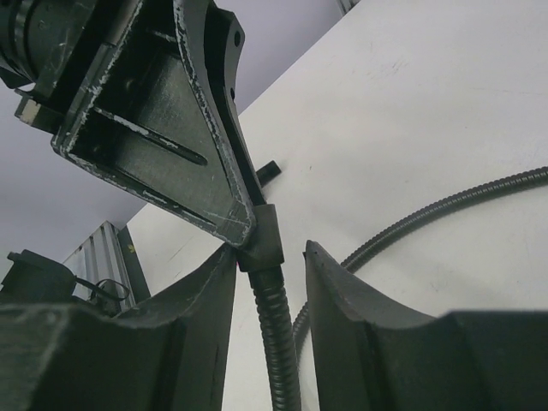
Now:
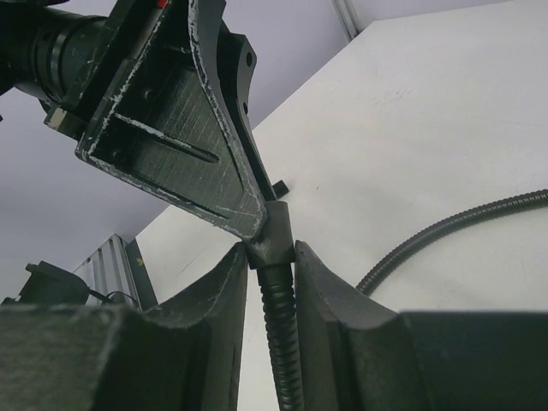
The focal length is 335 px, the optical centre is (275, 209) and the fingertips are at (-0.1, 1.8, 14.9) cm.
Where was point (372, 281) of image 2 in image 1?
[351, 265]
